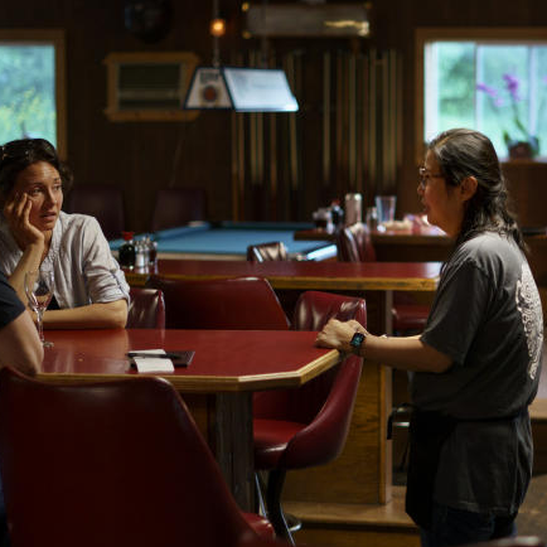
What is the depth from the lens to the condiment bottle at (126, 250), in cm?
588.3
